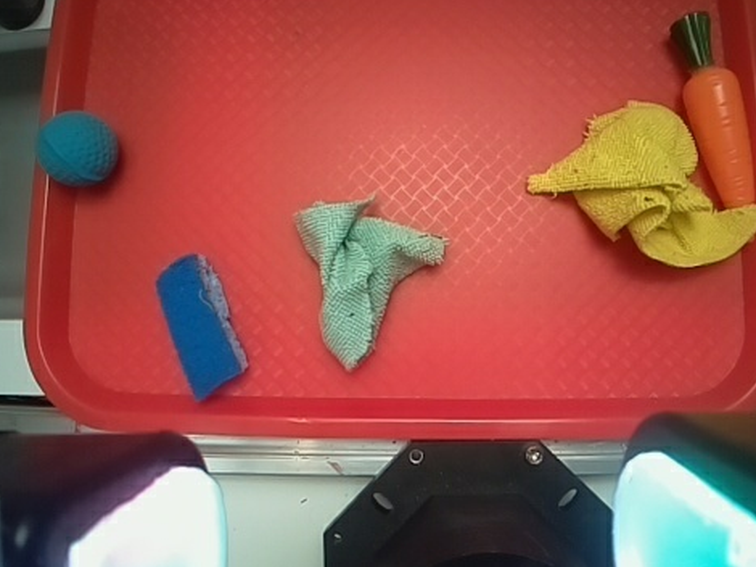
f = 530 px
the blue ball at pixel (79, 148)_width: 0.044m
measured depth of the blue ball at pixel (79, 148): 0.289m
